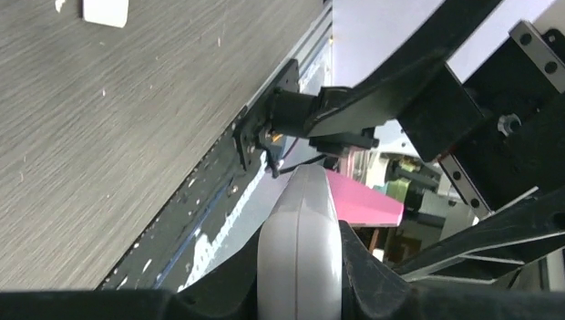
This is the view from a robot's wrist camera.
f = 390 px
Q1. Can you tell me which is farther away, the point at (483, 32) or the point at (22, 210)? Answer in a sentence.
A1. The point at (483, 32) is further.

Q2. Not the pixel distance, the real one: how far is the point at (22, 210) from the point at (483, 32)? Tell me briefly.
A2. About 0.702 metres apart.

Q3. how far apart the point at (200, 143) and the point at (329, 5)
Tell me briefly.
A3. About 0.456 metres.

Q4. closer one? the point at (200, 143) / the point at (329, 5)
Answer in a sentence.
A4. It's the point at (200, 143).

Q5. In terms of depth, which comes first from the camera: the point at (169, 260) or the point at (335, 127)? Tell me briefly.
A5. the point at (335, 127)

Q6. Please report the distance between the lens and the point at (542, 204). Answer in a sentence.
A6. It's 0.163 metres away.

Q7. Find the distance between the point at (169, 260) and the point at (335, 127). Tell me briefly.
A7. Best guess: 0.256 metres.

